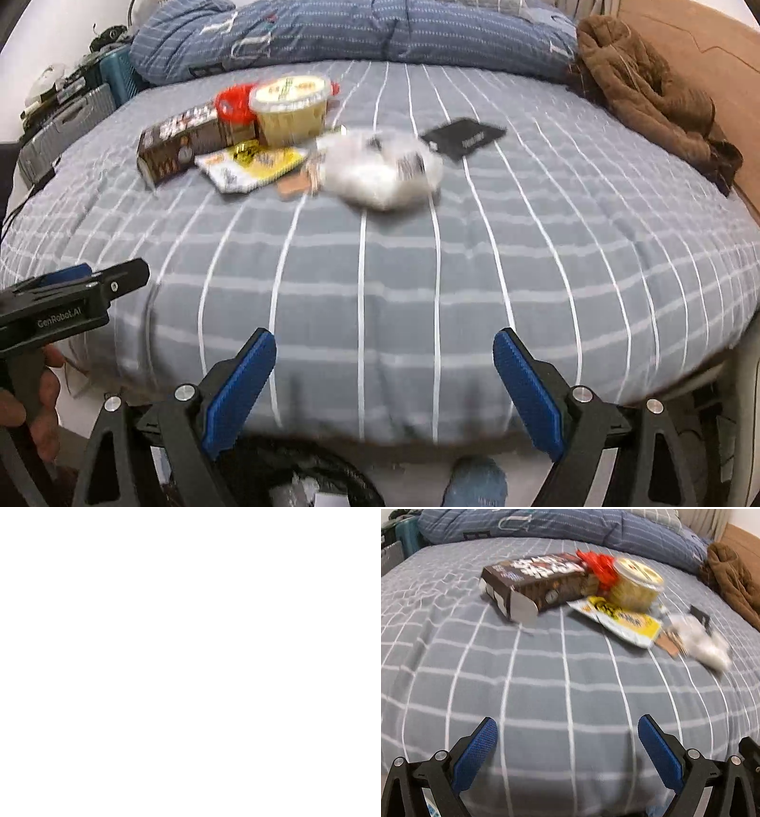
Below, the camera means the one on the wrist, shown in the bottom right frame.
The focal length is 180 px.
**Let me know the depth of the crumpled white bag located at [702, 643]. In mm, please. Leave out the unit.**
193

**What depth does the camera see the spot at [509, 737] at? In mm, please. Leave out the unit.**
116

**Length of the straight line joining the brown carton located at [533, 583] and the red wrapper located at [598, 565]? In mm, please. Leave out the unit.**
106

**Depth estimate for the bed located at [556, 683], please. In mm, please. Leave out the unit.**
150

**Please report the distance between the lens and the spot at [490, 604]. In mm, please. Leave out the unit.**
203

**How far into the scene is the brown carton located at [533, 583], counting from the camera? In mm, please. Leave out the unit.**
186

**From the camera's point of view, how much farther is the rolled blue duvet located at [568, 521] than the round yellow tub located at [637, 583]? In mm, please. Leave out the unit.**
434

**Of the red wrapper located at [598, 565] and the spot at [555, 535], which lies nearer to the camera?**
red wrapper located at [598, 565]

